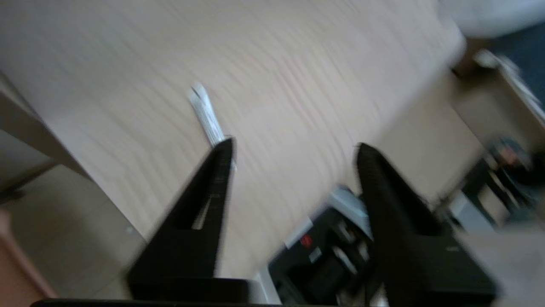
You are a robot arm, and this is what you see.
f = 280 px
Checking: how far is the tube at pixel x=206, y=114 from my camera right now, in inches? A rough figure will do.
9
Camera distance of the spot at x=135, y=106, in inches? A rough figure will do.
9
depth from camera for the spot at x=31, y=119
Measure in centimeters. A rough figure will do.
20
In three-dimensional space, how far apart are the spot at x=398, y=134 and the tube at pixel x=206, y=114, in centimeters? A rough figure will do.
126
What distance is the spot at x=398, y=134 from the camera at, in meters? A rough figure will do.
1.31
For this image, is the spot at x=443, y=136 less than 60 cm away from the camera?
no
